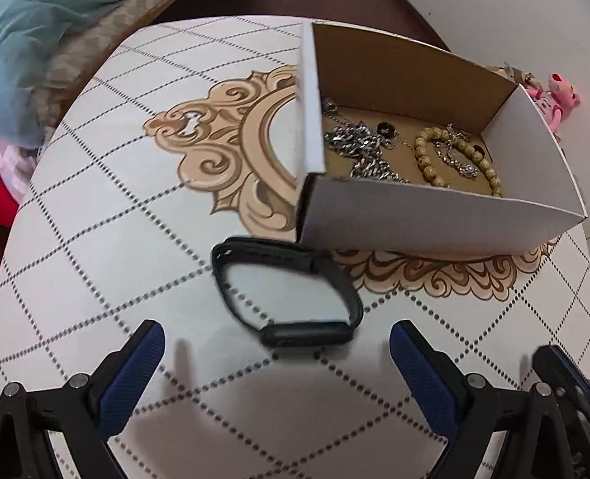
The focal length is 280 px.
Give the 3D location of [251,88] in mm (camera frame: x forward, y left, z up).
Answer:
(199, 33, 122)

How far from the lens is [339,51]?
0.489 feet

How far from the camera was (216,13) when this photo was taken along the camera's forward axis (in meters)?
1.08

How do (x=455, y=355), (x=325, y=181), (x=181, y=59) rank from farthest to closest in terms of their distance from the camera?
1. (x=181, y=59)
2. (x=455, y=355)
3. (x=325, y=181)

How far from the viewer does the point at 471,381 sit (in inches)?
2.60

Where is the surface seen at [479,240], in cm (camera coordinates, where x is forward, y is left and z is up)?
(13.4, -10.6, -0.1)

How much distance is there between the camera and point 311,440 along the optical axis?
0.375 ft

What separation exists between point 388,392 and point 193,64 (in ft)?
0.97

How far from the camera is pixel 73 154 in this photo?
0.16 meters

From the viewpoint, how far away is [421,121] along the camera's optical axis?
0.644 feet

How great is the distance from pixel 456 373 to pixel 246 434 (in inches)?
4.03

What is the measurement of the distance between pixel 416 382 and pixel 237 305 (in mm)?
93

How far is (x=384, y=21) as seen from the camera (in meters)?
1.20

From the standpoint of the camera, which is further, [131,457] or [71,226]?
[71,226]

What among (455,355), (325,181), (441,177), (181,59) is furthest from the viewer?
(181,59)

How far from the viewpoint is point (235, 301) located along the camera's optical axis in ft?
0.45

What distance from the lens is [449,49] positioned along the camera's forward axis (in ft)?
3.24

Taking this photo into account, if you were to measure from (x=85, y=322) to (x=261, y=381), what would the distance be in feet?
0.35

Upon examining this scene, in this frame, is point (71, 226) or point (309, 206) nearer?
point (309, 206)

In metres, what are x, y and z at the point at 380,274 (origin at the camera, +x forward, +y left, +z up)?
(0.150, -0.048, -0.020)

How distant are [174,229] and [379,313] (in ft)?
0.41

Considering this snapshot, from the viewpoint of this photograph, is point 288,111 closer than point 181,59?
Yes

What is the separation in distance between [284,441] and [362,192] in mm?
122
